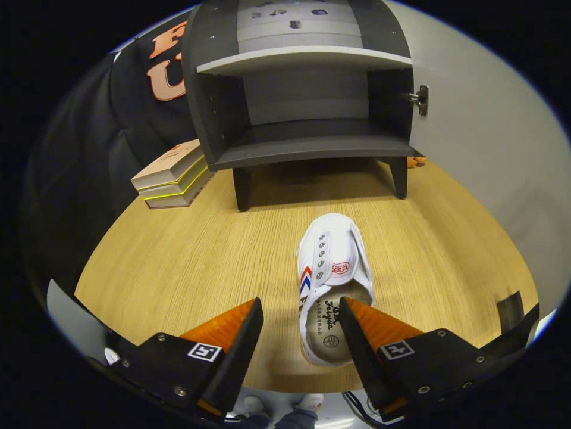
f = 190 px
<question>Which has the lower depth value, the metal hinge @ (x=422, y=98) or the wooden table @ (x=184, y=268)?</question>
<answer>metal hinge</answer>
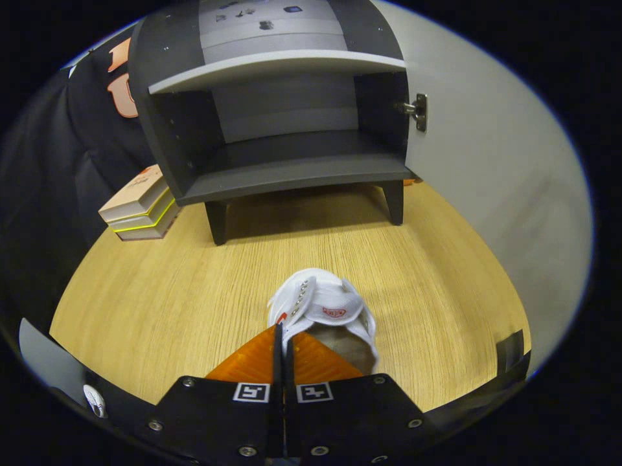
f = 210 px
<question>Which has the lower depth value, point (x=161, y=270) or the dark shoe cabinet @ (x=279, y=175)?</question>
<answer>dark shoe cabinet @ (x=279, y=175)</answer>
